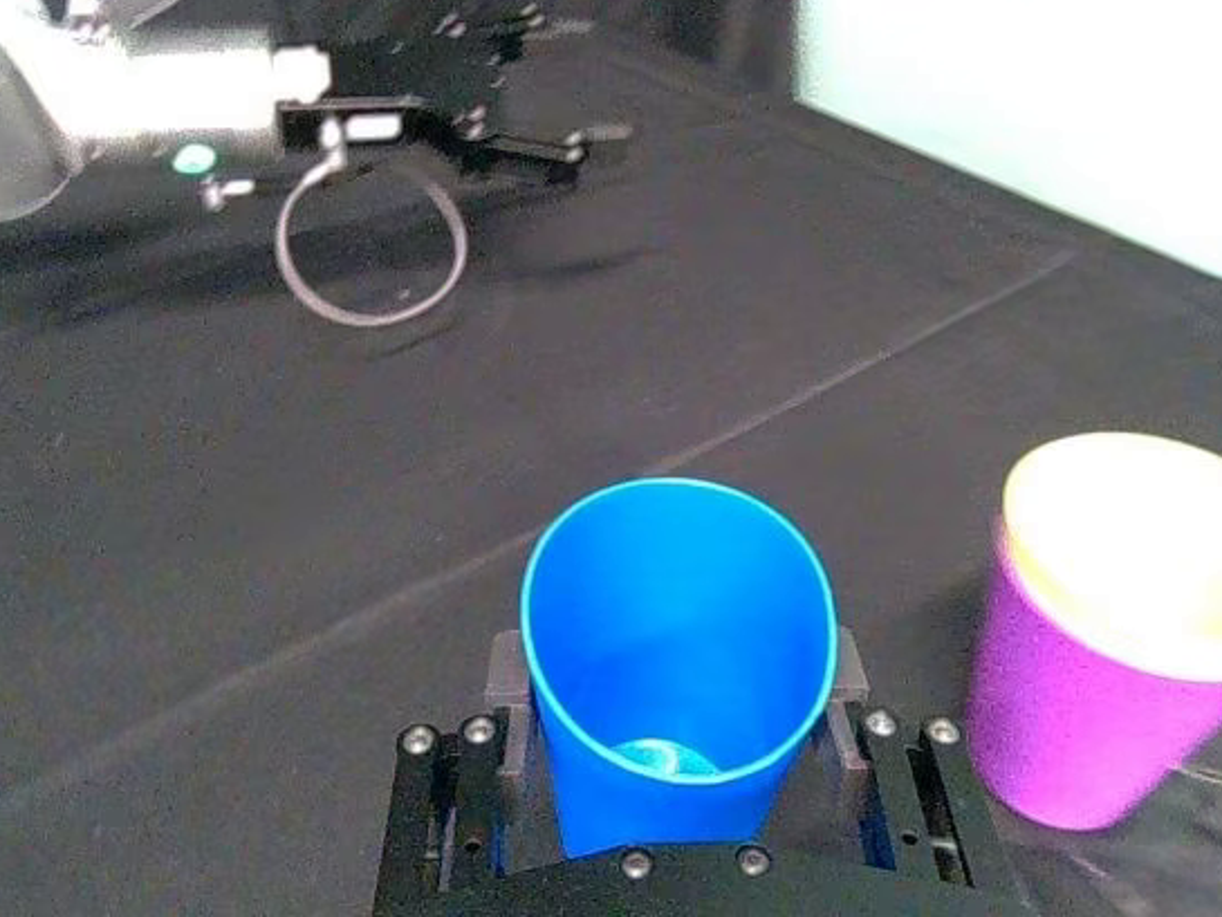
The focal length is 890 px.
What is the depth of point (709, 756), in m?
0.21
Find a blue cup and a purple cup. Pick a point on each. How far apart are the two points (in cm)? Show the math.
Blue cup: pixel (680, 619), depth ≈ 19.2 cm
Purple cup: pixel (1088, 702), depth ≈ 19.5 cm
Difference across the image ≈ 9.3 cm
Depth difference = 19.5 − 19.2 = 0.3 cm
Distance = √(difference across the image² + depth difference²) = √(9.3² + 0.3²) = 9.3 cm
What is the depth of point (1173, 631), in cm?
17.6
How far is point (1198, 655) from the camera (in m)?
0.17
